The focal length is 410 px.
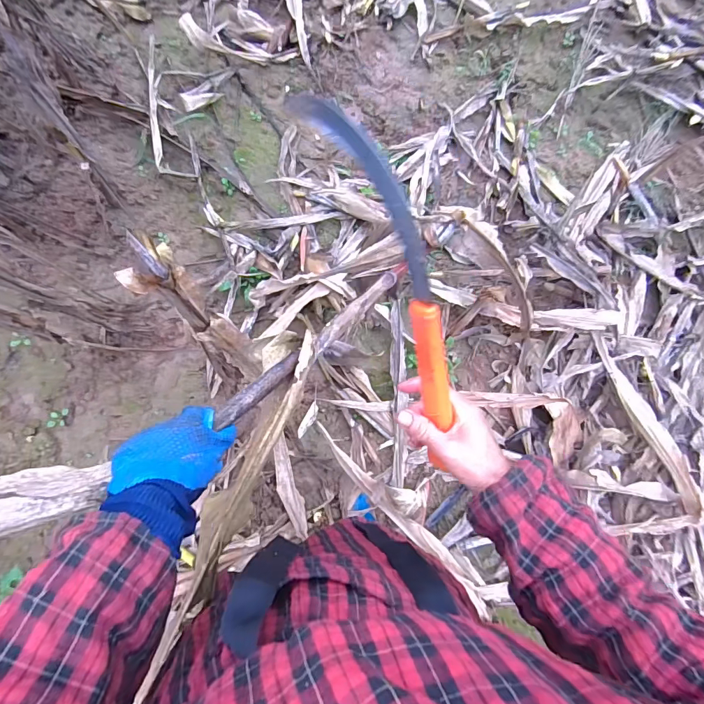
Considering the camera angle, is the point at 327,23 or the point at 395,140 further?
the point at 327,23

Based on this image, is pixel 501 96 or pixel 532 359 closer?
pixel 532 359

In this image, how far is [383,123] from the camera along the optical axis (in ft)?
4.912

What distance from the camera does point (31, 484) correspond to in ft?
1.163

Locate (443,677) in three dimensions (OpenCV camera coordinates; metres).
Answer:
(0.045, 0.161, 0.202)

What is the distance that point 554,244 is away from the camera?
4.120ft

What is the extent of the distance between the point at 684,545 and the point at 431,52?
6.166ft

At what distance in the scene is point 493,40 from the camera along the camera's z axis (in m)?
1.600

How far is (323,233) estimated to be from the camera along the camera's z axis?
138.5 centimetres

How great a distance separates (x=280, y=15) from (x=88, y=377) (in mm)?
1517

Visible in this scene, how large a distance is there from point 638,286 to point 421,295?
1386mm

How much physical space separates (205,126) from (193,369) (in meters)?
0.916

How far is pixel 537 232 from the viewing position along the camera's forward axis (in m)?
1.314

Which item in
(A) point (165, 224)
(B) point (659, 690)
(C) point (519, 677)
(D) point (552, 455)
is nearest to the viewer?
(C) point (519, 677)

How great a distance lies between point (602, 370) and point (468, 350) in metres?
0.421

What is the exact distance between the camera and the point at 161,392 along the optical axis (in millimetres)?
1250

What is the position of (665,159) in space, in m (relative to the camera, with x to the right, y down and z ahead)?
(1.137, -0.699, 1.479)

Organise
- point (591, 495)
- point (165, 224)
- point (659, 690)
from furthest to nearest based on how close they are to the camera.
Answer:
point (165, 224) > point (591, 495) > point (659, 690)

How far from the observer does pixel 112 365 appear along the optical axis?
122.4 centimetres

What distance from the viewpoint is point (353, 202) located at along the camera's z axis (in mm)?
1339

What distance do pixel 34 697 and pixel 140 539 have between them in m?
0.089

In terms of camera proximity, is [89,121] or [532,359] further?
[89,121]

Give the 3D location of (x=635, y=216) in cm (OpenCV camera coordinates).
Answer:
(98.9, -47.2, 142.2)
